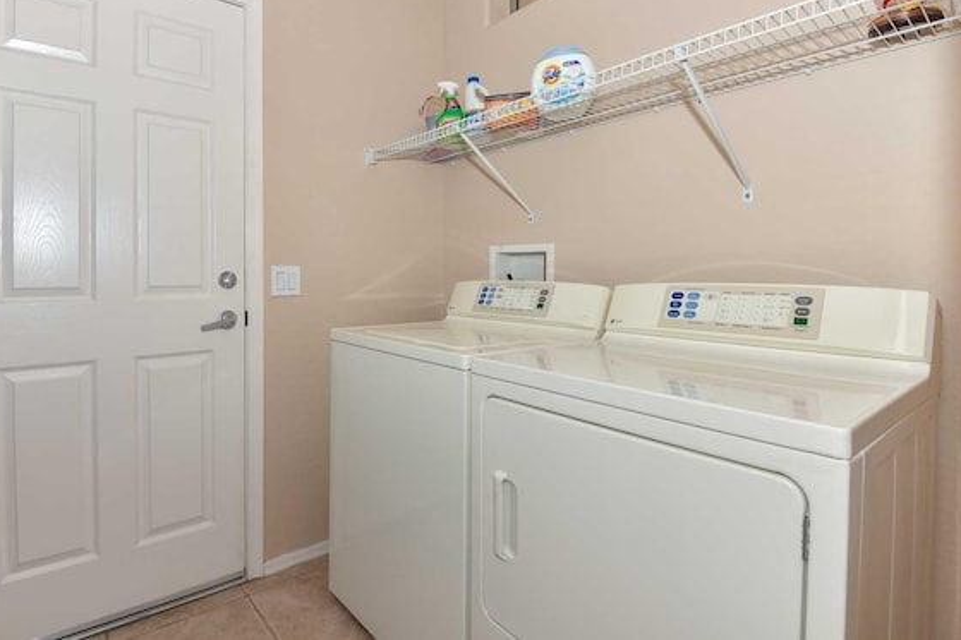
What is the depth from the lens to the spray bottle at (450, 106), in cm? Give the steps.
Opposite edges: (448, 80), (448, 124)
True span across the view ≈ 16.8 cm
Span in pixels = 124 - 80 = 44 px
Focal length ≈ 520 px
Distance = focal length * true span / span in pixels = 520 * 16.8 / 44 = 198.5 cm
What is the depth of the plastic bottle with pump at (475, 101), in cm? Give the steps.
Opposite edges: (477, 75), (471, 128)
True span across the view ≈ 20.1 cm
Span in pixels = sqrt((477 - 471)^2 + (128 - 75)^2) = 53 px
Distance = focal length * true span / span in pixels = 520 * 20.1 / 53 = 197.2 cm
